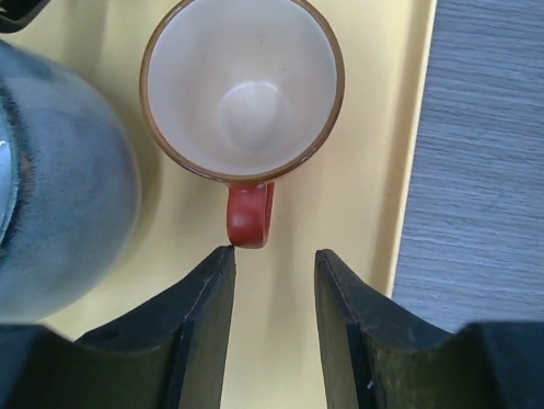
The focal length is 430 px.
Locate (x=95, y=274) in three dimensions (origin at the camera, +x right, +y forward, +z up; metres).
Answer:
(-0.057, 0.140, -0.023)

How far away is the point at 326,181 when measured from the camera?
184 mm

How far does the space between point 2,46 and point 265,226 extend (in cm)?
9.0

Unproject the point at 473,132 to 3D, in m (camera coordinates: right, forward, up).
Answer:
(0.088, 0.186, 0.032)

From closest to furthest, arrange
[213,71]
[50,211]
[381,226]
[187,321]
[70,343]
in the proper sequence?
[70,343], [187,321], [50,211], [213,71], [381,226]

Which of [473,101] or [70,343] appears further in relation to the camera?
[473,101]

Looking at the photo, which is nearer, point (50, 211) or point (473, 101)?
point (50, 211)

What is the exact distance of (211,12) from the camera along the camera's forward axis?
12.6 cm

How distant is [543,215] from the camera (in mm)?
183

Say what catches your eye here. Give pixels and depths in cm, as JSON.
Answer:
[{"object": "yellow rectangular tray", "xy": [373, 102], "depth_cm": 18.4}, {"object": "small copper-brown cup", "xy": [242, 80], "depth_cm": 14.4}]

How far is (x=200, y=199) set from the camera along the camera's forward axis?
0.613 feet

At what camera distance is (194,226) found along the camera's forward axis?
186 mm

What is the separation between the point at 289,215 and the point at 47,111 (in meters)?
0.10

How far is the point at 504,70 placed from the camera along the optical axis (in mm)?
186

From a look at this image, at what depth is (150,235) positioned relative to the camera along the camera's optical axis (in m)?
0.19

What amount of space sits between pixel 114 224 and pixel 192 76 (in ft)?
0.17

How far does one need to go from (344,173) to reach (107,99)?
0.11 meters

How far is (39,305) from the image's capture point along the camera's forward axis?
126 mm
